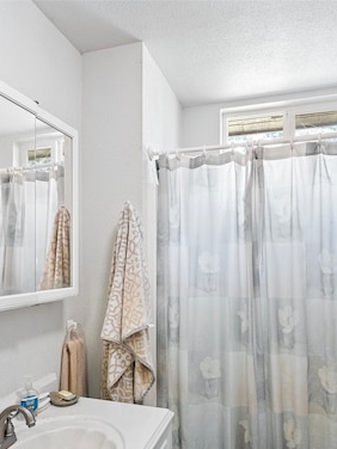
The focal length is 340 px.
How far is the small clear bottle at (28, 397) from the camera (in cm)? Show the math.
Opposite edges: (26, 377), (35, 416)
Physical size ≈ 14.9 cm
Apparent size = √((35 - 26)² + (416 - 377)²) = 40 px
Depth = focal length · physical size / apparent size = 340 · 14.9 / 40 = 126.7 cm
